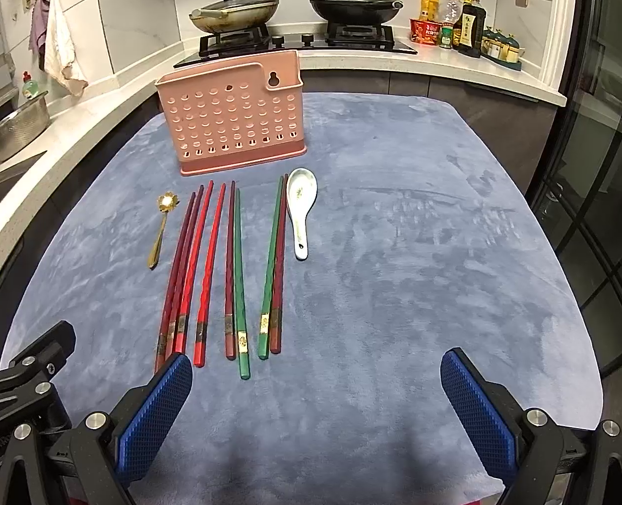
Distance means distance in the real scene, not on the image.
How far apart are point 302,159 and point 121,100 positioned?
1.865 feet

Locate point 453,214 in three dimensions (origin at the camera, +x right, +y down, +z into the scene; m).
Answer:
(0.168, -0.046, 0.335)

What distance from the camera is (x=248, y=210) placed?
35.3 cm

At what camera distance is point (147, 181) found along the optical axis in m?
0.42

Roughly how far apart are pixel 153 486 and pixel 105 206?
0.39 metres

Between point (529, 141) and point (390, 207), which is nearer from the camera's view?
point (390, 207)

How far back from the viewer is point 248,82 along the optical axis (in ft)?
1.09

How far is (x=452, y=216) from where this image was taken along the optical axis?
0.33m

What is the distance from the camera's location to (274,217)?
0.34 metres

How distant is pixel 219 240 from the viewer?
321mm

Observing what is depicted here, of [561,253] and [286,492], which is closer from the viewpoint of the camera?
[286,492]

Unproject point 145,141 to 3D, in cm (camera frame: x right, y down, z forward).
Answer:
(-32.9, -22.4, 52.0)

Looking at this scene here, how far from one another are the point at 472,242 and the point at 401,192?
10.9cm

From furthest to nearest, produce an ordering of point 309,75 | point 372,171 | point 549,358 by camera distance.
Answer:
point 309,75 > point 372,171 > point 549,358

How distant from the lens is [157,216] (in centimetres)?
35.9

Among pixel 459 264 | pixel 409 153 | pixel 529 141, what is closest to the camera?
pixel 459 264

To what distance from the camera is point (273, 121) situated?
1.260ft

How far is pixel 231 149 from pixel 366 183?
18.8cm

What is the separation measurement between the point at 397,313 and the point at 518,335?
120mm

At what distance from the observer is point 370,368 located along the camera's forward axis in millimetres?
222

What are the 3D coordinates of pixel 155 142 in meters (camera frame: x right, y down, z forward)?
(-0.297, -0.213, 0.510)
